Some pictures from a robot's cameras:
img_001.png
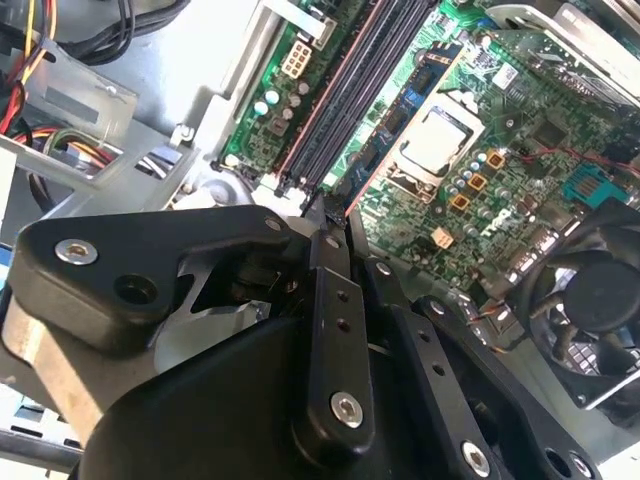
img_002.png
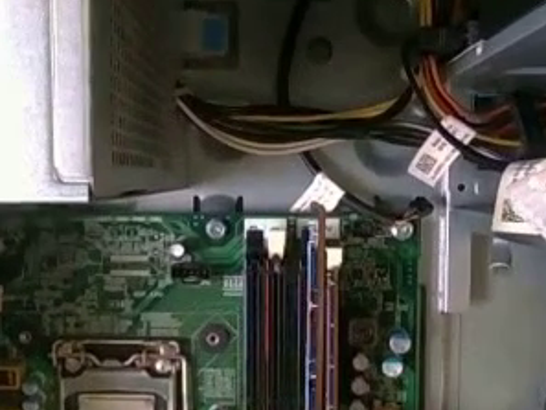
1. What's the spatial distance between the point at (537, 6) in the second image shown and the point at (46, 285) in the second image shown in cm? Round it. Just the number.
21
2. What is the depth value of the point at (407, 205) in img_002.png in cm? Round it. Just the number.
29
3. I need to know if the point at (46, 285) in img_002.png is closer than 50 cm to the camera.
Yes
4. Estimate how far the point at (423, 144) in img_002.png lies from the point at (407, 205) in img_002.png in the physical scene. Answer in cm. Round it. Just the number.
3
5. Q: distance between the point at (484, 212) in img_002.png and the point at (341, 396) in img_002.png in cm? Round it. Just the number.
9
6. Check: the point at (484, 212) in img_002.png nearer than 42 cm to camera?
Yes
